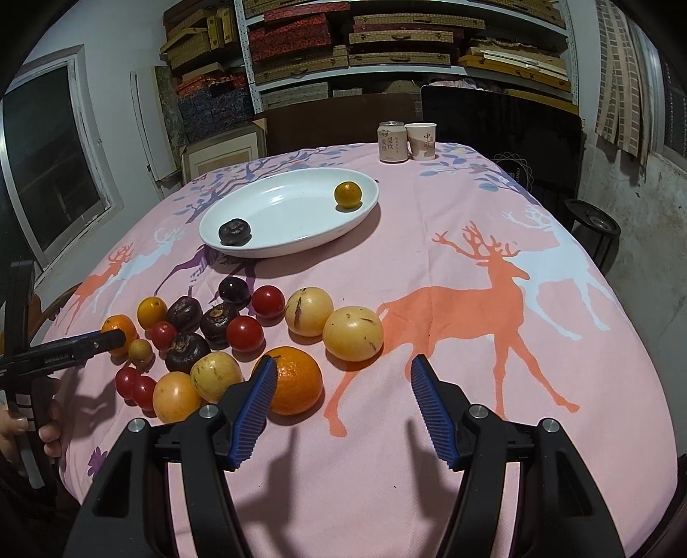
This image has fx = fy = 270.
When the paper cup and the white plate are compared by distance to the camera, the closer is the white plate.
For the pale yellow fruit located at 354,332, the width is 0.04 m.
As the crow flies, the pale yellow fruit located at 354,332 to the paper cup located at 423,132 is 0.50 m.
